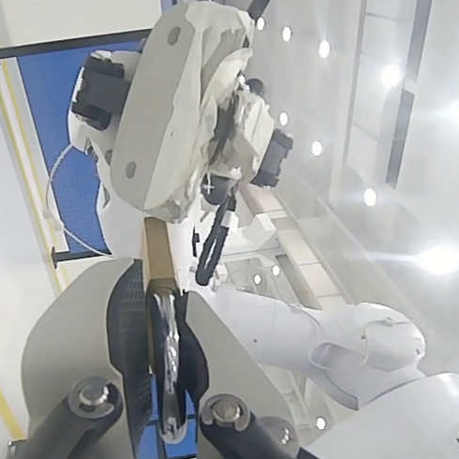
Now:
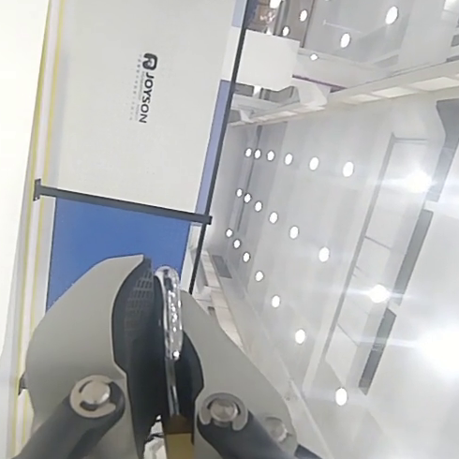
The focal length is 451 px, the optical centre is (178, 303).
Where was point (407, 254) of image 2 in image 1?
[415, 21]
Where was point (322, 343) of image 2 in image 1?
[341, 147]
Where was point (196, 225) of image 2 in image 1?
hidden
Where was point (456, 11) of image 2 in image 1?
out of view
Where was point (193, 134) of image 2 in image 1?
out of view
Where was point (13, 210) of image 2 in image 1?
out of view
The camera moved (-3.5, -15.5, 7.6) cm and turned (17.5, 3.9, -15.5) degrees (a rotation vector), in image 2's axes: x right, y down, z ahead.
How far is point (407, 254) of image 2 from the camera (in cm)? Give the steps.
Same point in image 1: (415, 21)
Lens distortion: too large to triangulate
Depth by eye ≈ 492.2 cm
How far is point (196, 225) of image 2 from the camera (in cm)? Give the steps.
Same point in image 1: hidden, so can't triangulate
Depth by eye ≈ 315.8 cm
